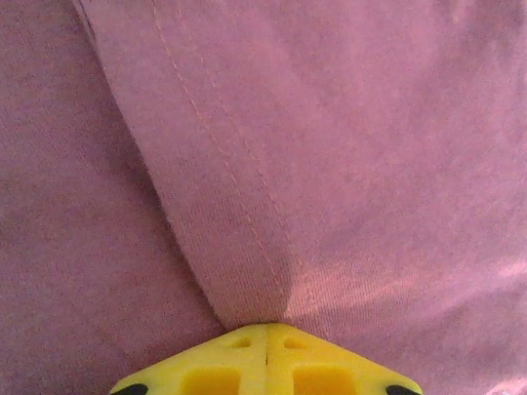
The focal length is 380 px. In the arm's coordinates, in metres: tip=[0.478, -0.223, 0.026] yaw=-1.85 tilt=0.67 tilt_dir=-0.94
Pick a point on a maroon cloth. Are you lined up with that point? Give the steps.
Maroon cloth: at (334, 143)
Going straight down, the gripper lands at: (262, 344)
Gap right in the picture ≈ 0.019 m
Gap up in the picture ≈ 0.051 m
Picture right, in the arm's axes = (cos(yaw), sin(yaw)) = (cos(-1.85), sin(-1.85)) = (-0.276, -0.961)
Picture up, in the arm's axes = (-sin(yaw), cos(yaw)) = (0.961, -0.276)
Move = gap right * picture right + gap up * picture up = 0.019 * (-0.276, -0.961) + 0.051 * (0.961, -0.276) = (0.044, -0.032) m
New position = tip + move = (0.478, -0.223) + (0.044, -0.032) = (0.522, -0.255) m
Length of the move = sqrt(0.044^2 + (-0.032)^2) = 0.054 m
Lined up (within 0.02 m)? 0.054 >= 0.02, so no
